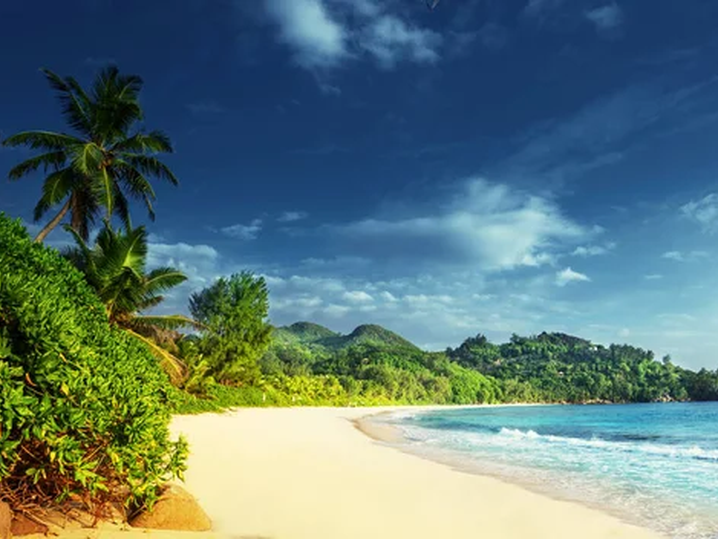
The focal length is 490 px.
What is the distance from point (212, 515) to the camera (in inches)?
241

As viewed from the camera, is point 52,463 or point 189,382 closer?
point 52,463

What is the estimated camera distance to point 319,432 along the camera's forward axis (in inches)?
834

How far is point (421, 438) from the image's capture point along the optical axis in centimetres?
2177

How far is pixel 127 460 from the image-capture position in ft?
14.9

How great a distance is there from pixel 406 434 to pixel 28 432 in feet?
73.8

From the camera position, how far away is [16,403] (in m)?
3.76

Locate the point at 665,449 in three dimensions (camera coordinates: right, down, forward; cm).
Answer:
(1191, 700, 1852)

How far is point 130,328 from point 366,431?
489 inches

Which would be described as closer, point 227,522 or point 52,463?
point 52,463

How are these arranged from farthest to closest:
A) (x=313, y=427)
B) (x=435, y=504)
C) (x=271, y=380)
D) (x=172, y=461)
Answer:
(x=271, y=380) → (x=313, y=427) → (x=435, y=504) → (x=172, y=461)

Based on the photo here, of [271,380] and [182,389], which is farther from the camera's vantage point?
[271,380]

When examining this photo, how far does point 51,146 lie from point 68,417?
20505 millimetres

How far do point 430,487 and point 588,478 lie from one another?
14.8ft

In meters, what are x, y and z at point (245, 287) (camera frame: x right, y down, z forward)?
(-10.27, 1.62, 45.54)

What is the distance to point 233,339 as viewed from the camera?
139 feet

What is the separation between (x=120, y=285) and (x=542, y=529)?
686 inches

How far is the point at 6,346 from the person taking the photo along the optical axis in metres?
3.99

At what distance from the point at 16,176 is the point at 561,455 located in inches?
928

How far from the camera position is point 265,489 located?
781 cm

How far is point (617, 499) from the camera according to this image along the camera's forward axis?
28.2 ft

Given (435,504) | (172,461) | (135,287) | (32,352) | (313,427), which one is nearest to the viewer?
(32,352)

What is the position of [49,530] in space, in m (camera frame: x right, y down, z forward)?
(-2.74, 2.32, 4.52)
